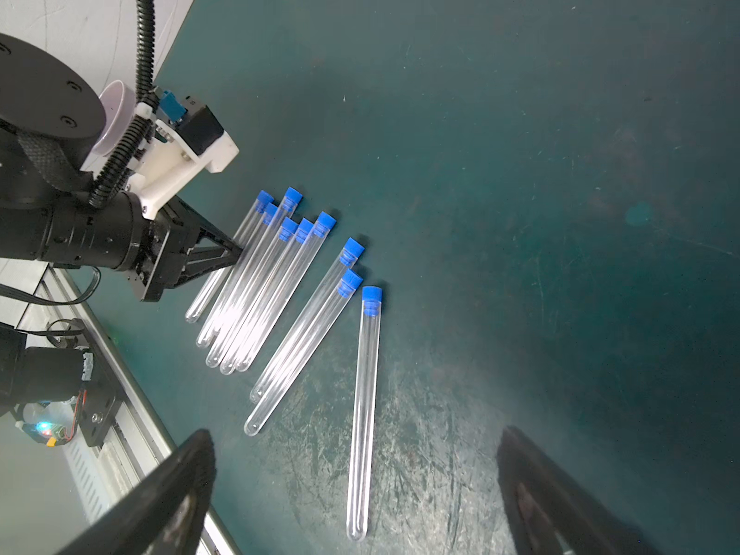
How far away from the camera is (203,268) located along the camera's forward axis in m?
0.283

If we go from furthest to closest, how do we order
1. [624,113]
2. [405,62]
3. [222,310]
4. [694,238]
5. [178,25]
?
[178,25] → [222,310] → [405,62] → [624,113] → [694,238]

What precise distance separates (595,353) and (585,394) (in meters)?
0.023

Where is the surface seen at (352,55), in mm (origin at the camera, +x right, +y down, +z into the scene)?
(-20, -226, 335)

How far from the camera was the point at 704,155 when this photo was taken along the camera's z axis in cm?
18.7

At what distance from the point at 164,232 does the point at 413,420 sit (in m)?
0.224

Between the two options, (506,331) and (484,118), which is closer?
(506,331)

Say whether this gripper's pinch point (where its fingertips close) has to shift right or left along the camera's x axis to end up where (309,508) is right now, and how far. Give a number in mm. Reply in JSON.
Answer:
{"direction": "left", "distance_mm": 40}

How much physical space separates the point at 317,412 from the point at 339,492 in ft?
0.174

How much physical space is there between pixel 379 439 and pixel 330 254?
0.145m

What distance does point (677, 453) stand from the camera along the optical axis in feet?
0.535

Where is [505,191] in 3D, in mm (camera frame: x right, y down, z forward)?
(97, -58, 230)

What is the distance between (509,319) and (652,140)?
13.2 cm

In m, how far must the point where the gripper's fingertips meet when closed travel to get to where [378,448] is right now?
0.142

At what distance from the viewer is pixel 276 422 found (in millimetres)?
262

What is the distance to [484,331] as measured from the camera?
0.212m

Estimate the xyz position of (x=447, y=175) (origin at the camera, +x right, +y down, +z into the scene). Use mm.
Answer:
(61, -76, 251)

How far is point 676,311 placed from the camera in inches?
6.92

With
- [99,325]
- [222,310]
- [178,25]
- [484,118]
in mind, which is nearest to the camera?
[484,118]

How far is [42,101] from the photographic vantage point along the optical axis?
0.146 m

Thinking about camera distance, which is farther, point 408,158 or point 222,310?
point 222,310

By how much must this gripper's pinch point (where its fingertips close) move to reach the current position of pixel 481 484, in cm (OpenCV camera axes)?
(7.1, 6.6, 9.7)

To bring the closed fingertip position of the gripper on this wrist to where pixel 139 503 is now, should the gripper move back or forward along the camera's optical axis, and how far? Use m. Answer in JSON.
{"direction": "back", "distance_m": 0.028}

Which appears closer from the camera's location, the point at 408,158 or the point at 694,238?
the point at 694,238

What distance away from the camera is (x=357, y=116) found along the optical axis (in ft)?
1.015

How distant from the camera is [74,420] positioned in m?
0.367

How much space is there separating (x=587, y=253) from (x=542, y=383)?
7.9 centimetres
